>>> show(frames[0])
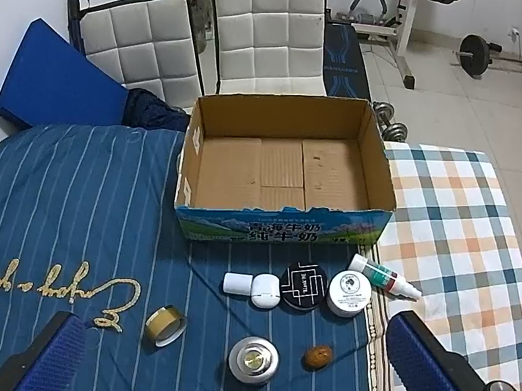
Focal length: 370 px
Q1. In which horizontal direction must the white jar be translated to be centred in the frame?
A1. left

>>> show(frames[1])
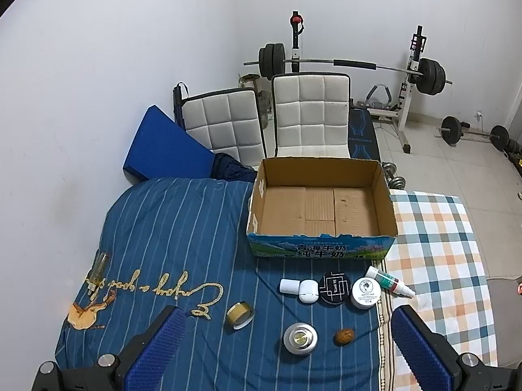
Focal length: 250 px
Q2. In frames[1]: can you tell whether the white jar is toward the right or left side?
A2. right

